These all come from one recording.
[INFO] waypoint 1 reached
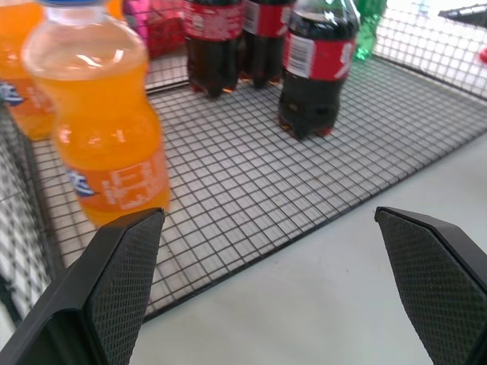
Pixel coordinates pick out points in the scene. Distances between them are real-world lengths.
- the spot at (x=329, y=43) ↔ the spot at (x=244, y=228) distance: 6.4 inches
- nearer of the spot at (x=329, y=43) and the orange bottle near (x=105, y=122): the orange bottle near (x=105, y=122)
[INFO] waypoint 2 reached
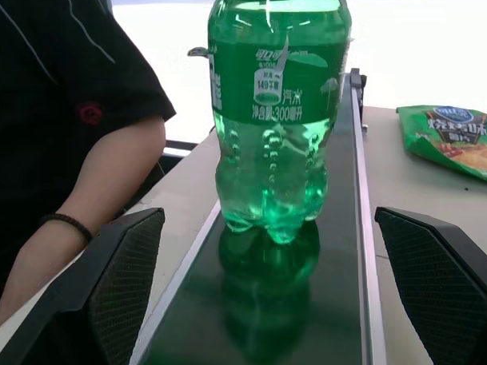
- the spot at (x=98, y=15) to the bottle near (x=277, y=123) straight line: 14.9 inches
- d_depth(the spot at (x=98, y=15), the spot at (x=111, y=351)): 13.2 inches
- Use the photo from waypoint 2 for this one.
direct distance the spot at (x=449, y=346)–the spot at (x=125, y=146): 15.9 inches
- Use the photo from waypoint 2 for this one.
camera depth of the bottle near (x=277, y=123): 5.3 inches
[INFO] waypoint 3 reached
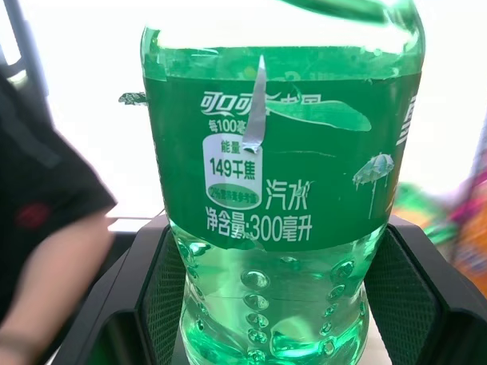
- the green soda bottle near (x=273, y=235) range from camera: 2.4 inches
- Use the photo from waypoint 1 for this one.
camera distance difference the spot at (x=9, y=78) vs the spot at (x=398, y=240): 6.5 inches
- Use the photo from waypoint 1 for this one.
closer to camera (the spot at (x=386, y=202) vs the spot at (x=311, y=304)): the spot at (x=311, y=304)
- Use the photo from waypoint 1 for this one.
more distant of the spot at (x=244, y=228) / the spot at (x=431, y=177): the spot at (x=431, y=177)
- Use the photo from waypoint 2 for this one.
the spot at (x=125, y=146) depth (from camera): 16.1 inches
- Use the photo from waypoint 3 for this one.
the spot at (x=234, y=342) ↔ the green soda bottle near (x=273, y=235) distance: 1.5 inches
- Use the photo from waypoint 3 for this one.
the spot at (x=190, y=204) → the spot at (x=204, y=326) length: 1.5 inches
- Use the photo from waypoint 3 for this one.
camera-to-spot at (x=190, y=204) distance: 2.5 inches
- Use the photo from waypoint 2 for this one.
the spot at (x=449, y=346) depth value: 2.6 inches
